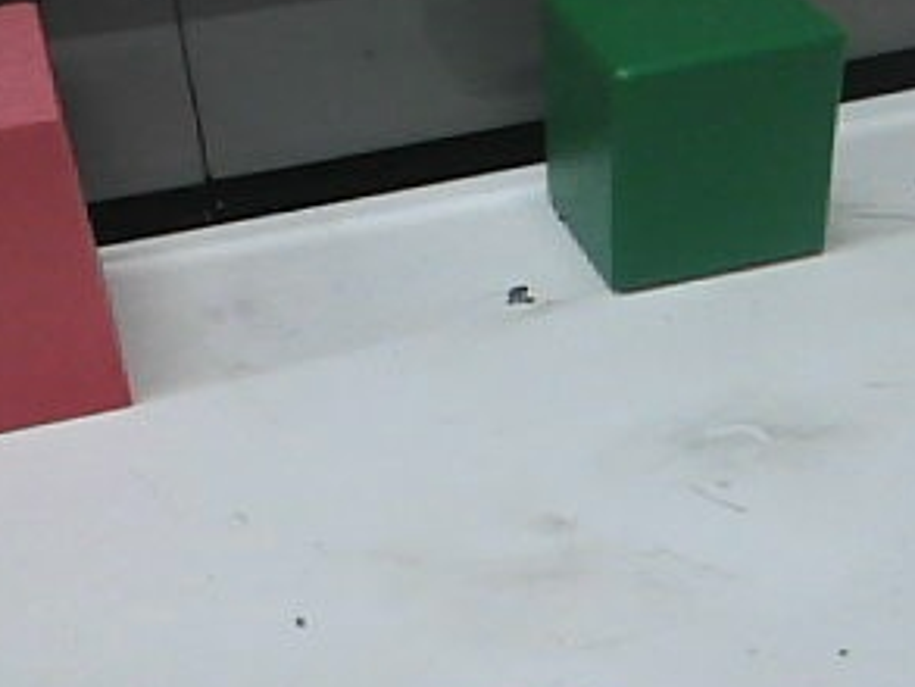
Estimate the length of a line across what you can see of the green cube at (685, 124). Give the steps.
Physical span ≈ 6.2 cm
Opposite edges: (546, 128), (833, 120)
Span in pixels = sqrt((833 - 546)^2 + (128 - 120)^2) = 287 px
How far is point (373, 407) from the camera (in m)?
0.30
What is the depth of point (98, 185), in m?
0.35
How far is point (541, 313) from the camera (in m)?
0.32
